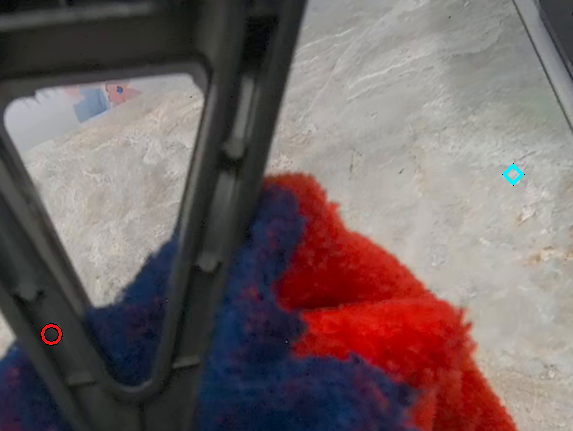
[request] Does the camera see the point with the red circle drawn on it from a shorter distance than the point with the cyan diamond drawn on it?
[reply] Yes.
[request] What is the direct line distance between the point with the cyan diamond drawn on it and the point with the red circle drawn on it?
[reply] 13 in.
